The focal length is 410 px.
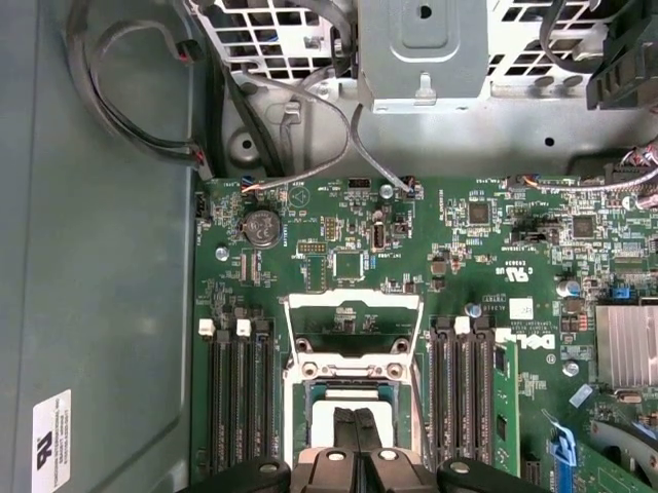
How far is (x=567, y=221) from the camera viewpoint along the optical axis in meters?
0.227

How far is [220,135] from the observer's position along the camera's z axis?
25.3 cm

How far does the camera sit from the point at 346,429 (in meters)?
0.132

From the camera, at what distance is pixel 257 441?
0.225m

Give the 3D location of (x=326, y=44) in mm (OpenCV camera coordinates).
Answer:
(-2, -107, 209)

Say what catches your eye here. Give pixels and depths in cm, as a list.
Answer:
- cpu cover [353, 362]: 21.8 cm

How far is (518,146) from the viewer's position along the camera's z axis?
245 millimetres

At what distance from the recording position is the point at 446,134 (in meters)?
0.248

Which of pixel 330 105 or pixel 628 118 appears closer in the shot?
pixel 330 105

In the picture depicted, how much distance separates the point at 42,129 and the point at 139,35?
0.256 feet

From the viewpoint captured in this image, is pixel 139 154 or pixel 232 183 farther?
pixel 232 183

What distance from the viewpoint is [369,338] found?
0.228 m

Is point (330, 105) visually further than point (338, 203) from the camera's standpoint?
No

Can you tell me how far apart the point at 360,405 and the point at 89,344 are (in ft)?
0.439

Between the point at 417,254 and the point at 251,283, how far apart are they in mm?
96

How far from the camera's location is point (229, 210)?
0.776 ft

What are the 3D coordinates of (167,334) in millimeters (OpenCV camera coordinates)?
(-83, 42, 206)

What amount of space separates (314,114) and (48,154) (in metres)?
0.160
